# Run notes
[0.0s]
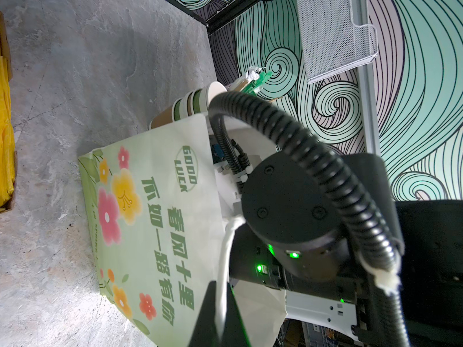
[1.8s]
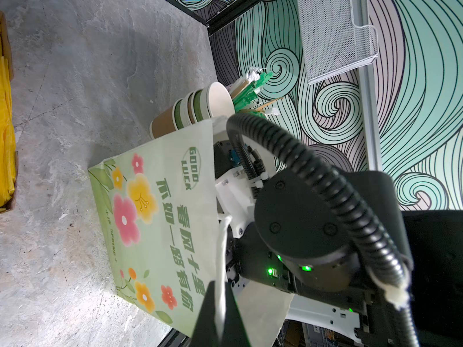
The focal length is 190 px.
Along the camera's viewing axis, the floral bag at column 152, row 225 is 7.9 in out.
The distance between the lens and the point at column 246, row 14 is 26.6 in.
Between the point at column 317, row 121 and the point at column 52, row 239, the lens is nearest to the point at column 52, row 239.
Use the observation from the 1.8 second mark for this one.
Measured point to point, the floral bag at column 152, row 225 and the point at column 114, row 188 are 3.5 in apart.
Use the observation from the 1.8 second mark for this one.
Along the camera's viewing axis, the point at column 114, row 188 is 9.7 in out.
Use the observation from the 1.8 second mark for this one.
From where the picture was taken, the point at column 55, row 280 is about 9.7 in away.
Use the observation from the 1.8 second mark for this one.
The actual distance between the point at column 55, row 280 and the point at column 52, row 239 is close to 2.1 in.
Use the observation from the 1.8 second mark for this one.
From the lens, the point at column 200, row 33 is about 25.0 in away.
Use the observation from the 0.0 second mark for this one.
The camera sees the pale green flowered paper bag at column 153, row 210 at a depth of 5.7 in.
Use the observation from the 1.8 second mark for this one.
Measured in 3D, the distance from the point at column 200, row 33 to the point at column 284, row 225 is 27.9 in.
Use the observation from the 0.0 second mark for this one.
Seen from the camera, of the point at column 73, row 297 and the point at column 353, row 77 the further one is the point at column 353, row 77.
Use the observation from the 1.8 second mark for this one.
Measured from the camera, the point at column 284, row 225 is 4.0 in away.
